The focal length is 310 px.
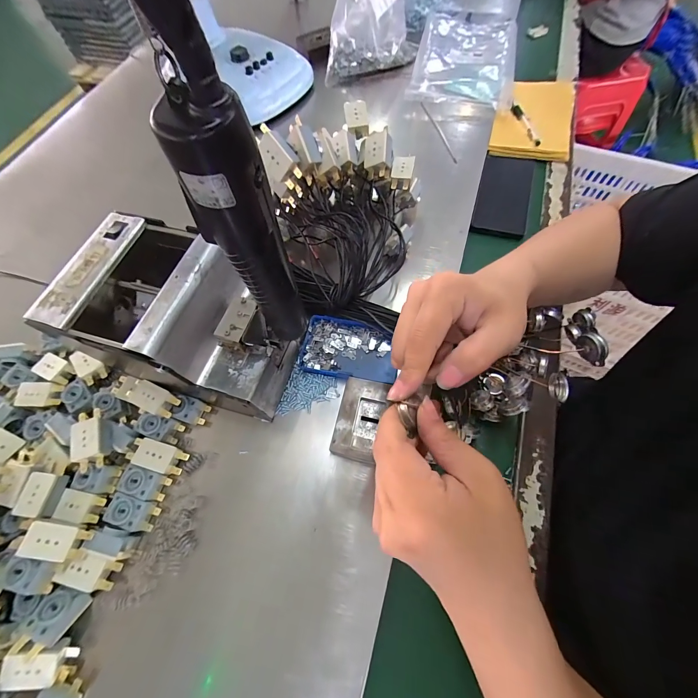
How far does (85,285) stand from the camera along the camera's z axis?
0.255m

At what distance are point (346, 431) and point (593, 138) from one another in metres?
1.657

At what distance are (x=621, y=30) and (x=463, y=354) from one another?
1501 mm

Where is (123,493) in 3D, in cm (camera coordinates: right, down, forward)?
(-22.2, 14.2, 30.7)

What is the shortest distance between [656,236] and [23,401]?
66.0 cm

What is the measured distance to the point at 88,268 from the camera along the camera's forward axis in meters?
0.264

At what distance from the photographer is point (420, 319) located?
201mm

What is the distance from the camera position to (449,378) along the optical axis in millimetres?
199

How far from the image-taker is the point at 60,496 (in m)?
0.310

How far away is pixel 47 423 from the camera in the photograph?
0.337 metres

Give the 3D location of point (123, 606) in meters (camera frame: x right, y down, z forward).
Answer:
(-0.200, 0.228, 0.276)

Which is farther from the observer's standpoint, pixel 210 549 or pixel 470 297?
pixel 210 549

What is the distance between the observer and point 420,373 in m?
0.197

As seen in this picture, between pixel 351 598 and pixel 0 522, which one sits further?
pixel 0 522

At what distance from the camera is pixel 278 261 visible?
0.200m

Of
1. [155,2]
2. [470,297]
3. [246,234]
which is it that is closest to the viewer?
[155,2]

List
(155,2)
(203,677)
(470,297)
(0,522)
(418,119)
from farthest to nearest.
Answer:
1. (418,119)
2. (0,522)
3. (203,677)
4. (470,297)
5. (155,2)

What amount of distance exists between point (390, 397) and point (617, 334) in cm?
84.8

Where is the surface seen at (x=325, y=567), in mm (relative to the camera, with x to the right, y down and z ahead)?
(-22, 199, 283)

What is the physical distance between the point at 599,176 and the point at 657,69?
5.343ft

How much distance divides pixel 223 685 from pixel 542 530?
0.308 m

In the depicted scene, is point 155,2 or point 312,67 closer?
point 155,2

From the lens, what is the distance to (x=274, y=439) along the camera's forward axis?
33.7cm
